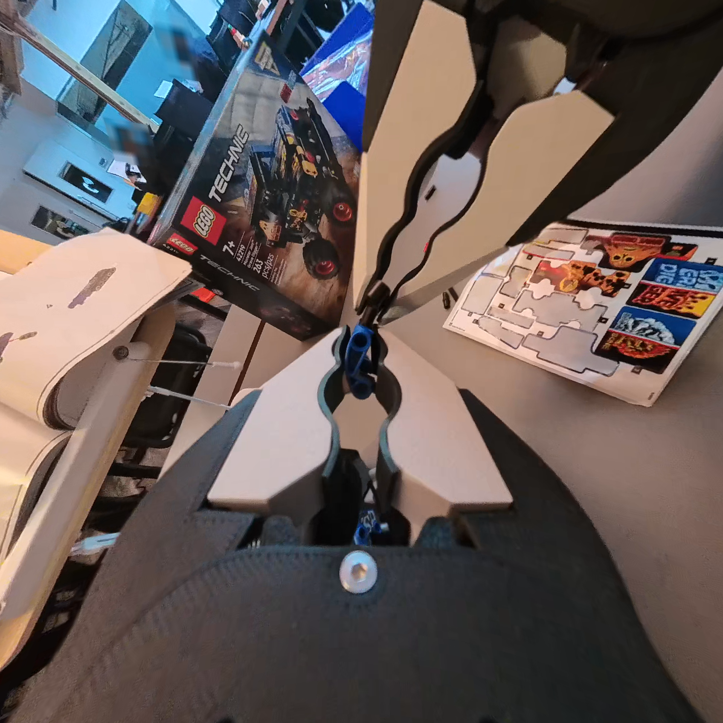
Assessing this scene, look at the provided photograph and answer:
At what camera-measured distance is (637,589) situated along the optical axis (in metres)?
0.14

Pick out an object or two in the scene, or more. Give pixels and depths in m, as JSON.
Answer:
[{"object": "lego box", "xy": [269, 207], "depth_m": 0.303}, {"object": "blue lego beam", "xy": [358, 362], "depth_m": 0.112}, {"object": "sticker sheet", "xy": [579, 308], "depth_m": 0.199}, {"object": "grey table", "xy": [587, 488], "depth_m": 0.167}]

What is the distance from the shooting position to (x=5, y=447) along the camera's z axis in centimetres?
21.9

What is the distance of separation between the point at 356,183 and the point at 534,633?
46.1 cm

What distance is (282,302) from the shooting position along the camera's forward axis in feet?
1.06

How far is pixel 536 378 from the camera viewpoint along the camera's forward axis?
0.20 metres

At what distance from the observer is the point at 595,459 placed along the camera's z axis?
0.17 metres

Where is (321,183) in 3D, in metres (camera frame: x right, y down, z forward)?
(-0.047, -0.210, 0.359)

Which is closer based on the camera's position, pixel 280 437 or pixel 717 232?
pixel 280 437

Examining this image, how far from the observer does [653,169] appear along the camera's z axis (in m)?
0.20

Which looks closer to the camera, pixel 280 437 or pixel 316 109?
pixel 280 437

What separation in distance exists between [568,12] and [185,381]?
1.50m

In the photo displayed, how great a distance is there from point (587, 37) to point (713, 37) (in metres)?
0.03

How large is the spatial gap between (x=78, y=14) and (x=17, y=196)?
2.83 meters

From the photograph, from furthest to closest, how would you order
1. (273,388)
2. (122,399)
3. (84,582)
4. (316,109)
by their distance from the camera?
(84,582)
(316,109)
(122,399)
(273,388)

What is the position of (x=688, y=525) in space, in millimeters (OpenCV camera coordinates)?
(151, 75, 140)

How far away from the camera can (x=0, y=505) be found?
21.5 centimetres

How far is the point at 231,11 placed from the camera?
2.56m
